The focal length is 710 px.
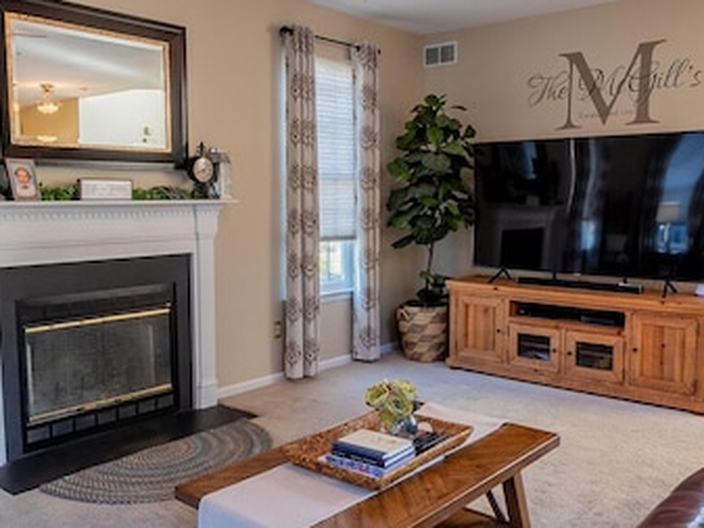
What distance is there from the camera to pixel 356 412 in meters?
4.24

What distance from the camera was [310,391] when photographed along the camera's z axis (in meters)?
4.72

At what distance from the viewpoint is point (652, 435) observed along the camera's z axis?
3908 millimetres

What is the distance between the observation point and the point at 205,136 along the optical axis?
440 cm

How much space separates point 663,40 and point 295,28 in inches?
96.4

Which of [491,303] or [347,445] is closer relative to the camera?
[347,445]

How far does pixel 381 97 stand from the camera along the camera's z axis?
18.7ft

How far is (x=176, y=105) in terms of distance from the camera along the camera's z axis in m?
4.19

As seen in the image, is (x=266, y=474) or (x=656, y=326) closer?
(x=266, y=474)

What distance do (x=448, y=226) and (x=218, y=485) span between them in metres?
3.74

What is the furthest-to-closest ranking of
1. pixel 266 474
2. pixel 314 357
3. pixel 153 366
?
pixel 314 357 > pixel 153 366 > pixel 266 474

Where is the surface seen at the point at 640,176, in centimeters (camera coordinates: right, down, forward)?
(189, -57, 466)

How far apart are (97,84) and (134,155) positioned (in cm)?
42

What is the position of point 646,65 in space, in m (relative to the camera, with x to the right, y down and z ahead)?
(1.99, -1.34, 4.83)

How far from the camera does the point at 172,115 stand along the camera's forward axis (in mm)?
4172

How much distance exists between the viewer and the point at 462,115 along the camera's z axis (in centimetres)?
581

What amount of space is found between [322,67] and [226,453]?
2.91m

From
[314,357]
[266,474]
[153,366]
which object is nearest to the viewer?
[266,474]

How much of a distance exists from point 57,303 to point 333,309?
2.25m

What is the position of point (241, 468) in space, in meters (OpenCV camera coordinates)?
(-0.35, 0.65, 2.22)

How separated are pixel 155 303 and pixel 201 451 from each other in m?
0.95

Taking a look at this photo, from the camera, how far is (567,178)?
495 centimetres

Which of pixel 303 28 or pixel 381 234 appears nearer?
pixel 303 28
